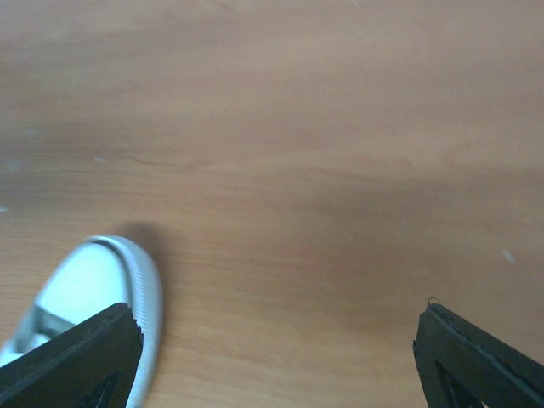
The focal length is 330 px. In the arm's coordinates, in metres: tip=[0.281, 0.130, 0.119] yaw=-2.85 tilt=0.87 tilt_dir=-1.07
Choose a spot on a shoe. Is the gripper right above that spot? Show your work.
Shoe: pixel (108, 271)
Where the gripper would land: (323, 333)
Offset right in the image ≈ -0.125 m
Offset up in the image ≈ 0.032 m
Image right, in the arm's axes = (cos(yaw), sin(yaw)) = (cos(-2.85), sin(-2.85)) = (-0.958, -0.287)
Image up, in the arm's axes = (-sin(yaw), cos(yaw)) = (0.287, -0.958)
Move = offset right · image right + offset up · image up = -0.125 · (-0.958, -0.287) + 0.032 · (0.287, -0.958) = (0.129, 0.005) m
Goal = tip + move = (0.281, 0.130) + (0.129, 0.005) = (0.410, 0.135) m
Distance to move = √(0.129² + 0.005²) = 0.129 m
Lined up (within 0.02 m)? 0.129 ≥ 0.02, so no
